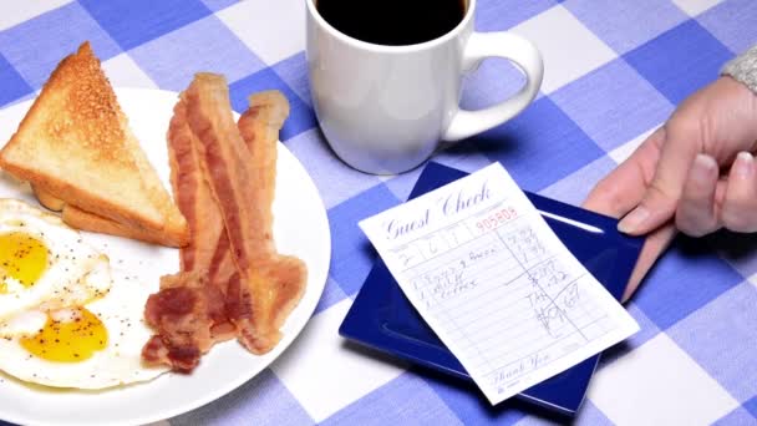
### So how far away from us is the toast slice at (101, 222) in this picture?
Roughly 90.8 centimetres.

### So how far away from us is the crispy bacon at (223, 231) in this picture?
Roughly 90.2 centimetres.

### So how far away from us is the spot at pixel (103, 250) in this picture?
Roughly 90.7 centimetres.

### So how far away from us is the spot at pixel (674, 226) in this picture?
Roughly 95.1 centimetres.

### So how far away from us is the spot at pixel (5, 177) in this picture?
Roughly 92.6 centimetres.

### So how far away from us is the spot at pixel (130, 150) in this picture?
Roughly 92.6 centimetres.

